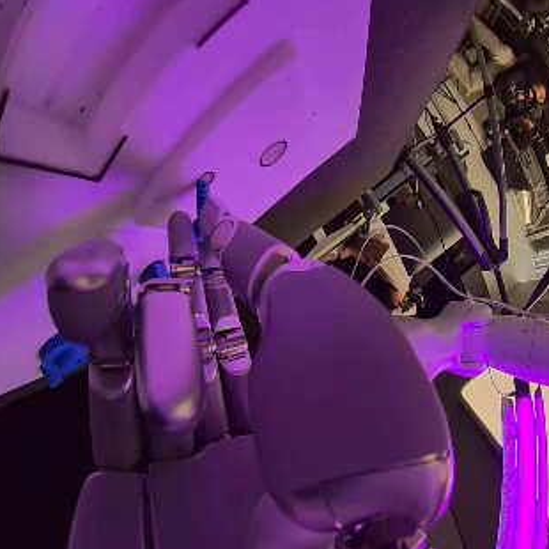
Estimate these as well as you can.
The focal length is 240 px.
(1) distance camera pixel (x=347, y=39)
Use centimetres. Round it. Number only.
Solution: 11
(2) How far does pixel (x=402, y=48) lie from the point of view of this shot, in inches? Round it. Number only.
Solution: 6
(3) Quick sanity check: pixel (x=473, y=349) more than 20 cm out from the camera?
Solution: Yes.
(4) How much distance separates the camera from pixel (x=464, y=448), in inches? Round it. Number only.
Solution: 56
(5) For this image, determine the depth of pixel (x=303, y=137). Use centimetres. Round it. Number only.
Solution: 17
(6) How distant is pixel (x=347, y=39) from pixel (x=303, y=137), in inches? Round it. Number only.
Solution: 3
